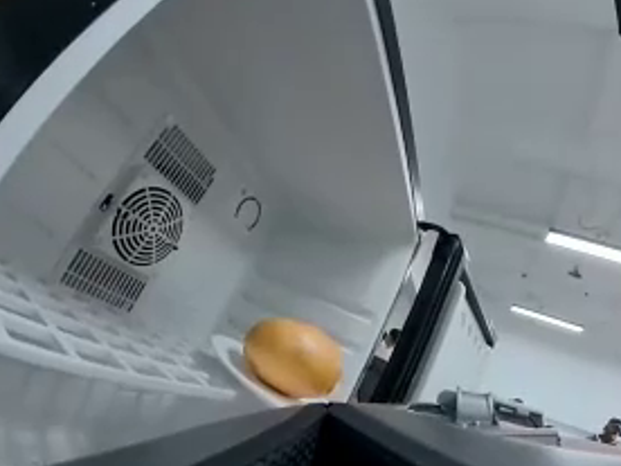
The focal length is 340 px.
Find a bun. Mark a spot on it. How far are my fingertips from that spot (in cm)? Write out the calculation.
Where the fingertips would meet: at (353, 397), depth ~ 11.0 cm
Bun: at (293, 354), depth ~ 31.0 cm
Ahead = object depth - fingertip depth = 31.0 - 11.0 = 20.0 cm
Right of the fingertips ~ -4.2 cm
Down from the fingertips ~ 5.3 cm
Total distance = sqrt(ahead**2 + right**2 + down**2) = sqrt(20.0**2 + (-4.2)**2 + 5.3**2) = 21.1 cm
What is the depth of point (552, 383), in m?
4.881
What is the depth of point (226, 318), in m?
0.439
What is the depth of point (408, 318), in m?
0.385
